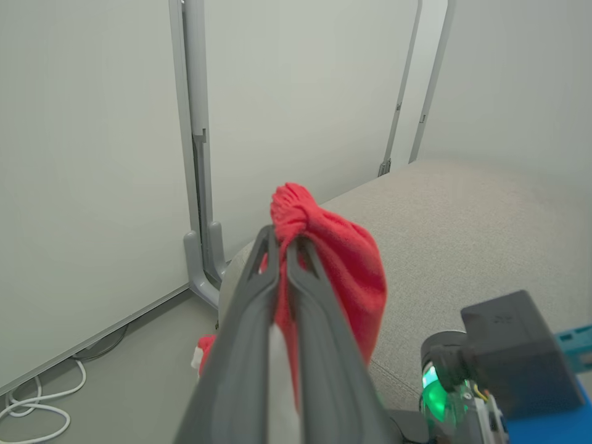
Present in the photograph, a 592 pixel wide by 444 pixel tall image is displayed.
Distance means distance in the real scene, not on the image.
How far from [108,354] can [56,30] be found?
0.700 metres

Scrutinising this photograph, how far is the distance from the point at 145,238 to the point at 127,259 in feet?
0.195

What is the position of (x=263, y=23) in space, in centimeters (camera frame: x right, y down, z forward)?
(-7.7, -47.7, 70.1)

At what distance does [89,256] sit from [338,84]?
88.4 cm

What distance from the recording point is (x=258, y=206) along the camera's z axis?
0.956 m

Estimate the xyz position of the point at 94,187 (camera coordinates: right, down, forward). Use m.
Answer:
(-0.389, -0.067, 0.566)

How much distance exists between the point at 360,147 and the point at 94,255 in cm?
105.4

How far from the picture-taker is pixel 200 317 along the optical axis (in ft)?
2.799

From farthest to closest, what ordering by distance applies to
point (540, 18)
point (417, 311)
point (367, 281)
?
1. point (540, 18)
2. point (417, 311)
3. point (367, 281)

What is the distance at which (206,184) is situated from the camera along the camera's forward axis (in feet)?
2.512

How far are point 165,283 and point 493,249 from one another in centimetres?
75.4

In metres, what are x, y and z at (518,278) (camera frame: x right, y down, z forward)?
(0.366, 0.093, 0.496)

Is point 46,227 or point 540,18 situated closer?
point 46,227

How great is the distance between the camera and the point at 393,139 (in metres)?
1.529

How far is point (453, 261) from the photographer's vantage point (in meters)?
0.519

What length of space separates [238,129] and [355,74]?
55.0cm

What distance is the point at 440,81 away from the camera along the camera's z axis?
1268 mm

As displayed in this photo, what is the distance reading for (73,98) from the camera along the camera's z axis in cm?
48.6

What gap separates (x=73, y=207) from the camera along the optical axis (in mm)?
549

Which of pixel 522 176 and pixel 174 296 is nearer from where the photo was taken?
pixel 174 296

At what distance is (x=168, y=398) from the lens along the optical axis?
2.153 ft

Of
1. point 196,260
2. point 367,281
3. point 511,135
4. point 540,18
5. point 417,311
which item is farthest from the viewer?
point 511,135

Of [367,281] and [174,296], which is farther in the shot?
[174,296]
